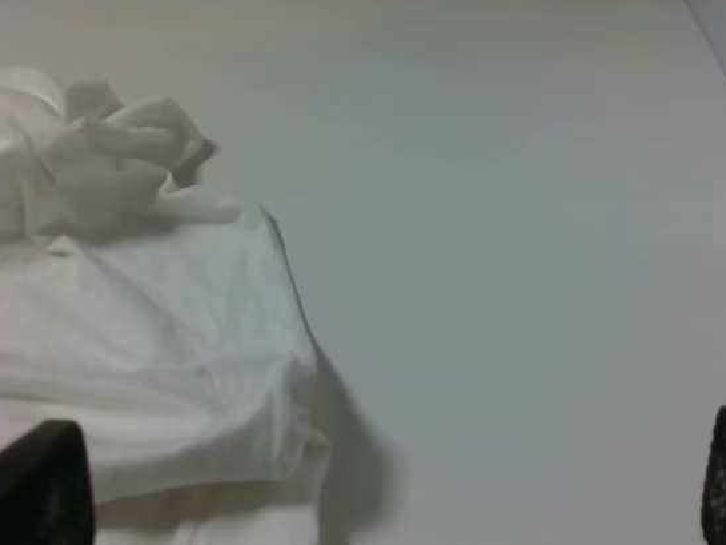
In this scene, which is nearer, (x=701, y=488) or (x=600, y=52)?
(x=701, y=488)

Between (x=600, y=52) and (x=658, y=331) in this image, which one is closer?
(x=658, y=331)

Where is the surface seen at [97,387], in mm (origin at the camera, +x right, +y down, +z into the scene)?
(-133, 58, 407)

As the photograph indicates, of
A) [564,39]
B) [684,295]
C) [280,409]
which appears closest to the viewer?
[280,409]

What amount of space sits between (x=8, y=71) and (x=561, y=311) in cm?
37.8

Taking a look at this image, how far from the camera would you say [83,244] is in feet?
1.57

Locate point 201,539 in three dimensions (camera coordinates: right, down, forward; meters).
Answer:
(-0.074, 0.122, 0.371)

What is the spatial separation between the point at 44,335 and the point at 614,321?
12.41 inches

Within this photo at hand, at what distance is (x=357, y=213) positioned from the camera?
0.51m

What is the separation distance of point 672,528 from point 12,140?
1.293ft

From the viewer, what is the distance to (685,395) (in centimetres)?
42.6

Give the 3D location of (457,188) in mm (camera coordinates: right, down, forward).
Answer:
(63, -55, 529)

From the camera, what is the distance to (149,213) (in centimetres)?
49.3

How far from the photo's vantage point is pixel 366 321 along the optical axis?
45.4cm

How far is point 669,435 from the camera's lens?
1.346 ft

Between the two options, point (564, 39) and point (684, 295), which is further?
point (564, 39)

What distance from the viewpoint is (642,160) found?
1.805 feet

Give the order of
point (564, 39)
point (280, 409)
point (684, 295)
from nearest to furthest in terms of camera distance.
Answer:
1. point (280, 409)
2. point (684, 295)
3. point (564, 39)

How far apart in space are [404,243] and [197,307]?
132 mm

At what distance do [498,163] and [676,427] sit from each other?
21.4cm

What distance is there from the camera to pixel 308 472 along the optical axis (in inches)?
14.97

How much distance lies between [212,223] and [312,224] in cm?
6.2

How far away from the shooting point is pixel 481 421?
41.4cm
